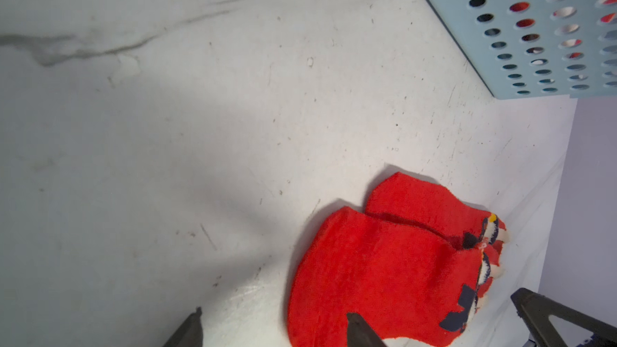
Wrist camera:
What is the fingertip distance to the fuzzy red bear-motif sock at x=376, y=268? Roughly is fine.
About 0.08 m.
